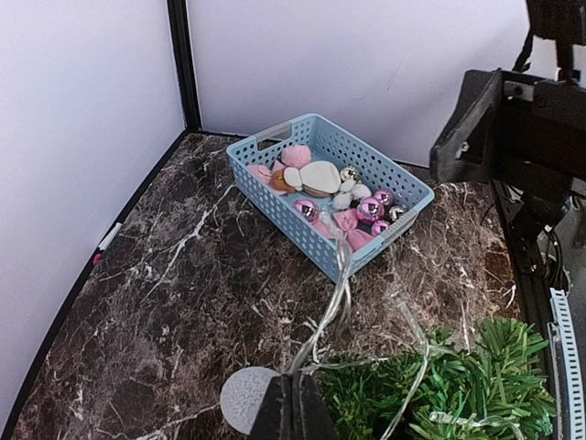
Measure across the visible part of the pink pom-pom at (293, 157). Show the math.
Real size ≈ 5.5 cm
Edges: (281, 157), (310, 157)
Size in pixels = 310 - 281 = 29 px
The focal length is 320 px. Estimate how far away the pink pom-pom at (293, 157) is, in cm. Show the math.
Distance = focal length * real size / size in pixels = 320 * 5.5 / 29 = 60.7 cm
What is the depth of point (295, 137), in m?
0.603
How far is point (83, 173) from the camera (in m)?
0.435
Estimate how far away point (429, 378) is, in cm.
11.5
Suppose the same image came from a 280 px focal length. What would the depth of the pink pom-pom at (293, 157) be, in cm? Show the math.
Distance = focal length * real size / size in pixels = 280 * 5.5 / 29 = 53.1 cm
